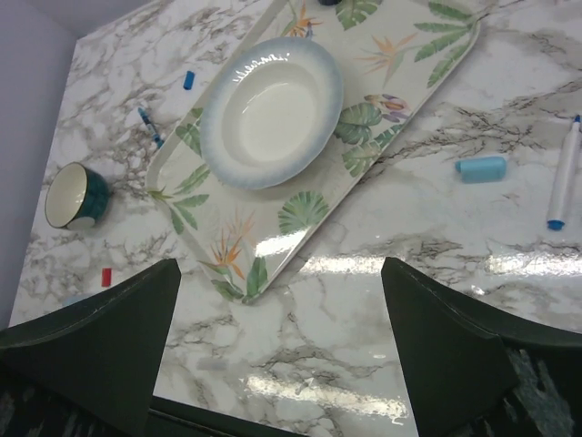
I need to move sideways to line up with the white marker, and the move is 25.6 centimetres to the right.
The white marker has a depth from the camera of 32.6 centimetres.
